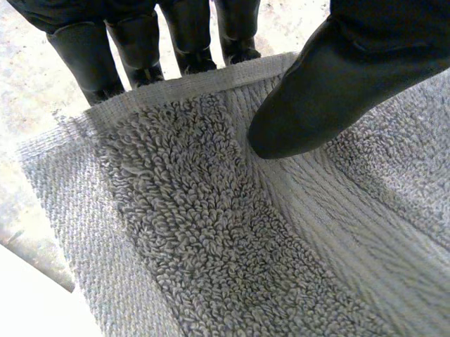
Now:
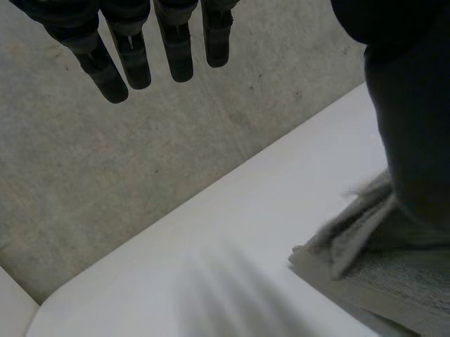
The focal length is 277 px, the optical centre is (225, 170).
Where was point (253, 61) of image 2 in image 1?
out of view
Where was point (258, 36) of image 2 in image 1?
out of view
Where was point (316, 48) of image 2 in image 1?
out of view
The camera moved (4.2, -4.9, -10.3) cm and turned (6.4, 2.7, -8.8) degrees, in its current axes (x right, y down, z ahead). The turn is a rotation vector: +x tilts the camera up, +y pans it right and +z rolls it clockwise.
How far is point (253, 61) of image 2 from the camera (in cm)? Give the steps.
Match in image 1: out of view, so can't triangulate
Depth ≈ 69.0 cm
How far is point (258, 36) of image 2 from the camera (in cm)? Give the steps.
Match in image 1: out of view, so can't triangulate
Depth ≈ 68.6 cm
